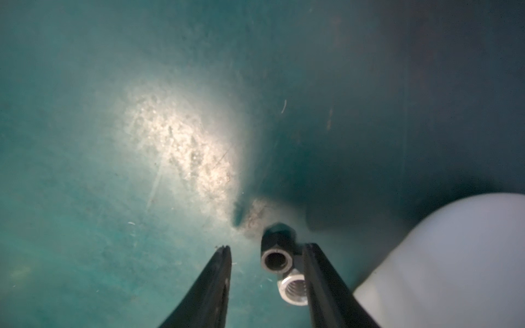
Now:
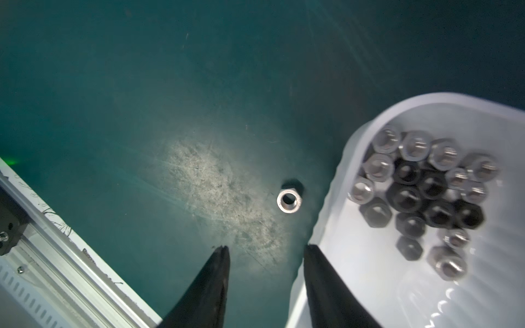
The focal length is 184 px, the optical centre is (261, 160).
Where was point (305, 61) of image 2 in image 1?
[377, 40]
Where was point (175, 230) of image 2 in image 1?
[102, 311]
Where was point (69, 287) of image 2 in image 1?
out of view
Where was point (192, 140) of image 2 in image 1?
[113, 183]
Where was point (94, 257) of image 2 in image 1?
out of view
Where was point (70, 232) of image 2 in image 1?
out of view
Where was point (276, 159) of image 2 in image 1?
[280, 229]
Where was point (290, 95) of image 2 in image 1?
[327, 117]
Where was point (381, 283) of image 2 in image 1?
out of view
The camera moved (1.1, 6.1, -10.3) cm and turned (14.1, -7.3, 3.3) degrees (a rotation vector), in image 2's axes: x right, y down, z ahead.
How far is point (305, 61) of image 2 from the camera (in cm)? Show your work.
Match in image 1: (377, 40)
Lens distortion: small, but non-square pixels can throw off triangulation
Depth ≈ 17.9 cm
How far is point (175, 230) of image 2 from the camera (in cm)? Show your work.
Match in image 1: (102, 311)
Lens distortion: small, but non-square pixels can throw off triangulation
Depth ≈ 21.9 cm
